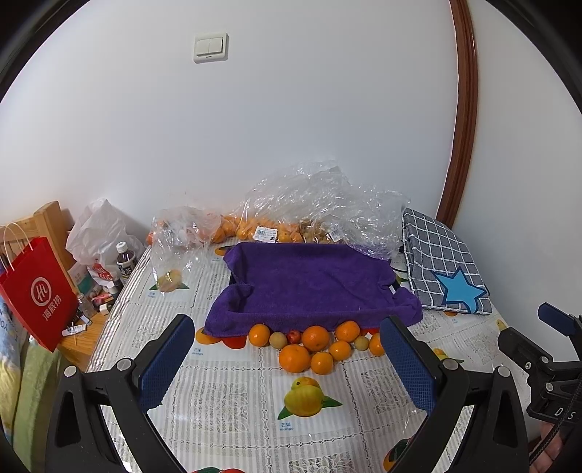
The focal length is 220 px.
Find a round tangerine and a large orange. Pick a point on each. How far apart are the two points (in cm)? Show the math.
Round tangerine: at (348, 330), depth ≈ 32.2 cm
Large orange: at (316, 337), depth ≈ 30.9 cm
Gap across the image ≈ 5.2 cm
Depth gap = 32.2 - 30.9 = 1.3 cm
Total distance = √(gap across the image² + depth gap²) = √(5.2² + 1.3²) = 5.4 cm
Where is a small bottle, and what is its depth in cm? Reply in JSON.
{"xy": [126, 260], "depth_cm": 46.5}
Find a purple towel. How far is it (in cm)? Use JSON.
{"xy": [286, 286], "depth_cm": 43.5}
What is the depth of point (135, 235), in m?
0.636
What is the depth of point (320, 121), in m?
0.520
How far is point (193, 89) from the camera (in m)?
0.429
